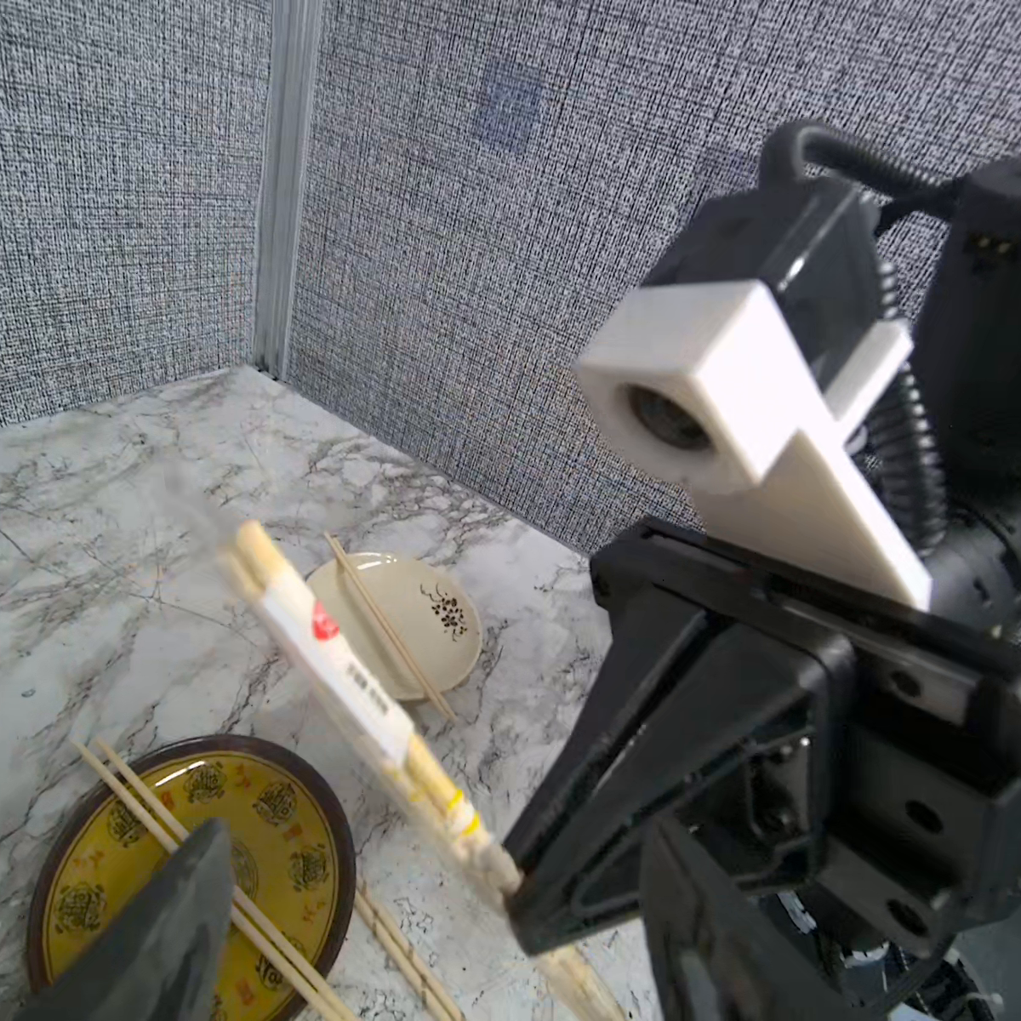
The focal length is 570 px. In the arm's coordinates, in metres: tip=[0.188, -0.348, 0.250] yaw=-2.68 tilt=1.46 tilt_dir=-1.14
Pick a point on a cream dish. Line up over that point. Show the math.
Cream dish: at (441, 655)
Spot straight below the gripper: below the image
Offset right in the image ≈ 0.070 m
Offset up in the image ≈ 0.271 m
Image right, in the arm's axes = (cos(yaw), sin(yaw)) = (cos(-2.68), sin(-2.68)) = (-0.895, -0.445)
Image up, in the arm's axes = (-sin(yaw), cos(yaw)) = (0.445, -0.895)
Move = offset right × image right + offset up × image up = 0.070 × (-0.895, -0.445) + 0.271 × (0.445, -0.895) = (0.058, -0.274) m
New position = tip + move = (0.188, -0.348) + (0.058, -0.274) = (0.246, -0.622) m
Distance to move = √(0.058² + (-0.274)²) = 0.280 m
Already lined up (within 0.02 m)? 0.280 ≥ 0.02, so no
